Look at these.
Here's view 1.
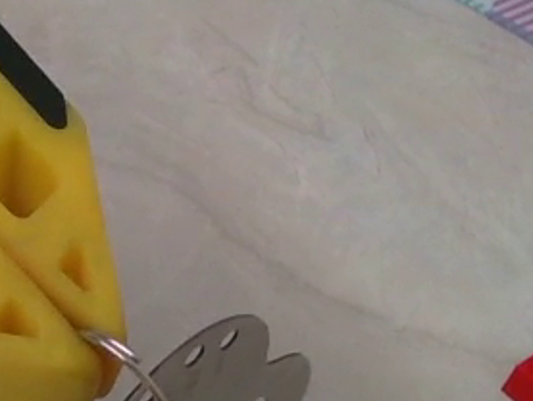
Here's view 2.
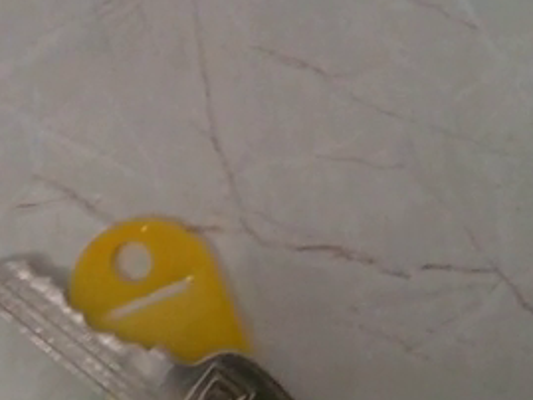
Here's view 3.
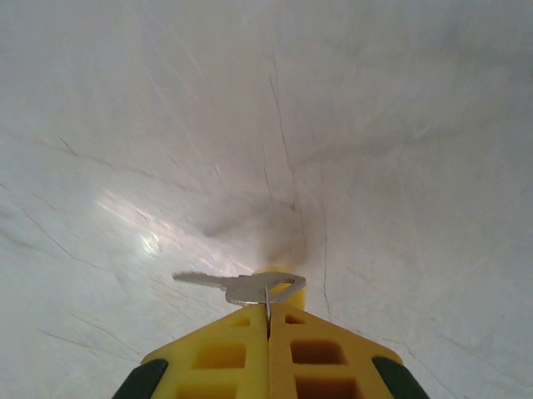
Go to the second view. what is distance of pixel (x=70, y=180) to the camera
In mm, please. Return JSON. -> {"estimate_mm": 116}
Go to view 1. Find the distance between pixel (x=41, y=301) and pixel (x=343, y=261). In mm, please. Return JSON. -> {"estimate_mm": 341}
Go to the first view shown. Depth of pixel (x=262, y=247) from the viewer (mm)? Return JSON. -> {"estimate_mm": 423}
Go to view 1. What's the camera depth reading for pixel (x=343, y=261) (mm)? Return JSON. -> {"estimate_mm": 426}
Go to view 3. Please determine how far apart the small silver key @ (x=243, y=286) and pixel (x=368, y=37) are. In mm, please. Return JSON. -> {"estimate_mm": 112}
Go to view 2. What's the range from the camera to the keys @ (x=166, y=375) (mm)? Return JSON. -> {"estimate_mm": 110}
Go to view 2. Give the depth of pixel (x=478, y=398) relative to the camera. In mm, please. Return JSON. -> {"estimate_mm": 112}
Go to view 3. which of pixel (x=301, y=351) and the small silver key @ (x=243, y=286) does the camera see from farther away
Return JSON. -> {"estimate": "small silver key @ (x=243, y=286)"}
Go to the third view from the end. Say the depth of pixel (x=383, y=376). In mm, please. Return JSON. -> {"estimate_mm": 368}
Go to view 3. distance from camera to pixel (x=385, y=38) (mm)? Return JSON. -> {"estimate_mm": 114}
